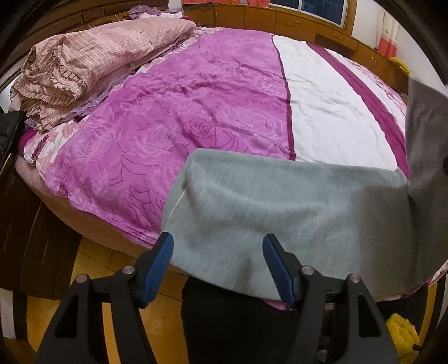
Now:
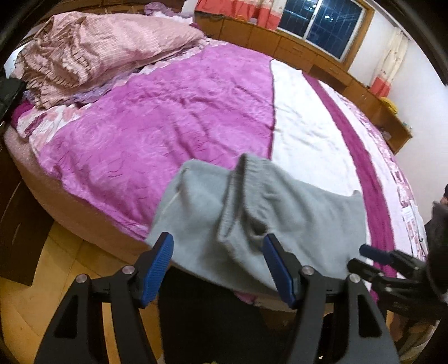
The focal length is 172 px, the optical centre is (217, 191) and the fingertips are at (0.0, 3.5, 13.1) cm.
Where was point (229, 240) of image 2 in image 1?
[245, 240]
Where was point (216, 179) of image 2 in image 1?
[229, 167]
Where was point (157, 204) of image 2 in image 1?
[163, 207]
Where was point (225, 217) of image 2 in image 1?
[239, 212]
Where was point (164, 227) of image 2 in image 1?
[173, 232]
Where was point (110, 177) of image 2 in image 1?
[111, 186]
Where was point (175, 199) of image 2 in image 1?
[182, 199]
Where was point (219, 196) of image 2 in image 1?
[234, 187]
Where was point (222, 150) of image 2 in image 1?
[233, 132]
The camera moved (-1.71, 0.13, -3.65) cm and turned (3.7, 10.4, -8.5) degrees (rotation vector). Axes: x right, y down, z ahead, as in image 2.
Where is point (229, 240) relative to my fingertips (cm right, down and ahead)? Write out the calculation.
Same point in image 1: (245, 240)
Lens distortion: small
Without the rotation = (245, 240) rotated by (-3.7, -10.4, 8.5) degrees = (205, 253)
Disparity in x = 205 - 229 = -24 px
Pixels from centre = 205 - 217 = -12 px
Depth = (focal length * move right - pixels from centre * move ahead) / disparity = (172 * (-1.71) - (-12) * (-3.65)) / (-24) = (-294.12 - 43.8) / (-24) = -337.92 / (-24) = 14.1 cm
Right of the camera = (x - centre x) * depth / focal length = (229 - 217) * 14.1 / 172 = 1.0 cm
Down from the camera = (y - centre y) * depth / focal length = (240 - 191) * 14.1 / 172 = 4.0 cm
Offset = (right, down, depth) - fingertips = (1.0, 4.0, 14.1) - (0.0, 3.5, 13.1) = (1.0, 0.5, 1.0) cm
Would the fingertips close on that exact spot? maybe
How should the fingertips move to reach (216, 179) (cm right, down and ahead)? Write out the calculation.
Same point in image 1: (229, 167)
Lens distortion: small
Without the rotation = (229, 167) rotated by (-3.7, -10.4, 8.5) degrees = (200, 178)
Disparity in x = 200 - 216 = -16 px
Pixels from centre = 200 - 217 = -17 px
Depth = (focal length * move right - pixels from centre * move ahead) / disparity = (172 * (-1.71) - (-17) * (-3.65)) / (-16) = (-294.12 - 62.05) / (-16) = -356.17 / (-16) = 22.3 cm
Right of the camera = (x - centre x) * depth / focal length = (216 - 217) * 22.3 / 172 = -0.1 cm
Down from the camera = (y - centre y) * depth / focal length = (179 - 191) * 22.3 / 172 = -1.6 cm
Offset = (right, down, depth) - fingertips = (-0.1, -1.6, 22.3) - (0.0, 3.5, 13.1) = (-0.1, -5.1, 9.2) cm
Would the fingertips close on that exact spot? no
